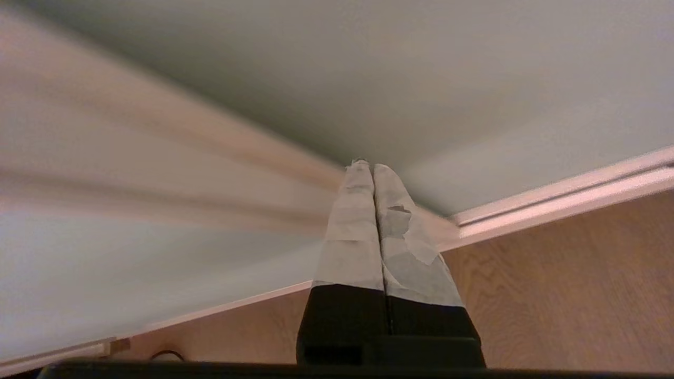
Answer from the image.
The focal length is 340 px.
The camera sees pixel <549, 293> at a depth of 0.604 metres.
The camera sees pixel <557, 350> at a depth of 0.584 metres.
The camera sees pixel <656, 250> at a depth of 0.558 metres.
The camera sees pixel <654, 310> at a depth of 0.545 metres.
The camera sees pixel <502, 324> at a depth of 0.624 metres.
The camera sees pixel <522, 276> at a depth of 0.626 metres.
